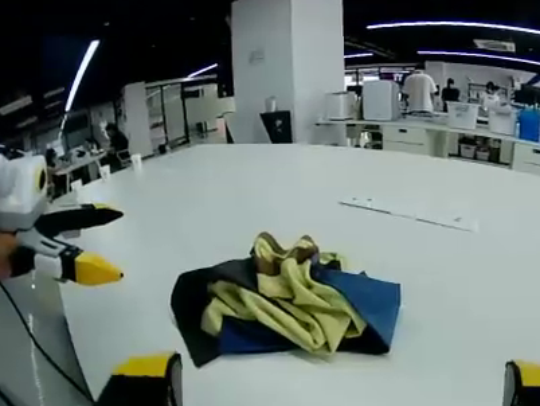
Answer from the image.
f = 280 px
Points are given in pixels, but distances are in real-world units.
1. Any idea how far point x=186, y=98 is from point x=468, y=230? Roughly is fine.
6.87 meters
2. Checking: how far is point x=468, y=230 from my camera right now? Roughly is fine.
0.42 meters
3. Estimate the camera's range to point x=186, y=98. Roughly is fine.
6.31 meters
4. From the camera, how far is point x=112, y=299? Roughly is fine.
0.39 meters
